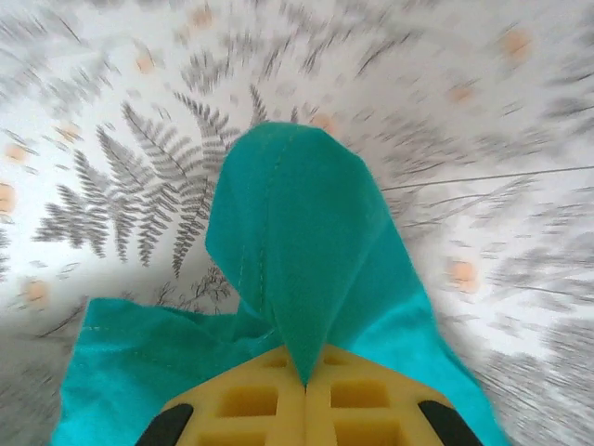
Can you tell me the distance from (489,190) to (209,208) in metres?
0.151

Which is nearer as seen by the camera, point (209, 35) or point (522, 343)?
point (522, 343)

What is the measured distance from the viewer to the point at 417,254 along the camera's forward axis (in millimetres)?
190

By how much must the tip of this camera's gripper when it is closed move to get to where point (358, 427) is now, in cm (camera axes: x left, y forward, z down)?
(-0.8, -3.5, -0.2)

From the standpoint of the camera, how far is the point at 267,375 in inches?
2.89

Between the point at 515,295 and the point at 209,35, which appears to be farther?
the point at 209,35

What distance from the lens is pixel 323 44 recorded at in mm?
204

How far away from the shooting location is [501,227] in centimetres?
19.0

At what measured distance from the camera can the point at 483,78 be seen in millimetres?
199

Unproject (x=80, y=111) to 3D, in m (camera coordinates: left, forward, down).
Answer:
(0.125, 0.205, -0.064)

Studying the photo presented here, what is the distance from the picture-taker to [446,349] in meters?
0.180

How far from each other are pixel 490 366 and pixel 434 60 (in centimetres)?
16.6

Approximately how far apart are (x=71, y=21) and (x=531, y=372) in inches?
12.58

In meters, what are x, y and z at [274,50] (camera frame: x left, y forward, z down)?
(0.014, 0.205, -0.097)

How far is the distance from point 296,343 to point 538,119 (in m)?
0.194

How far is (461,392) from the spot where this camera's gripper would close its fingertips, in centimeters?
12.3

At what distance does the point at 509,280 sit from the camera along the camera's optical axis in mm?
187

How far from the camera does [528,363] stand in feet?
0.599

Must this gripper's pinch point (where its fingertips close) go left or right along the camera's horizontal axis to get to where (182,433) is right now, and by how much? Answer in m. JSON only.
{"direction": "left", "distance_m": 0.020}

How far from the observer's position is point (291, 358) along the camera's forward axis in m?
0.078

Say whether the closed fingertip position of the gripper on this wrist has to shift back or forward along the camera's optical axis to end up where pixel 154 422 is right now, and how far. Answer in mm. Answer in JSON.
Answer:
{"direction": "back", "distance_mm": 34}

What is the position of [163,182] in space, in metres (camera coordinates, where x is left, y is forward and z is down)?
(0.075, 0.199, -0.022)

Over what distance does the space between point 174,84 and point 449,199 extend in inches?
6.50

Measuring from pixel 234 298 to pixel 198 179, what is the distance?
0.067 metres
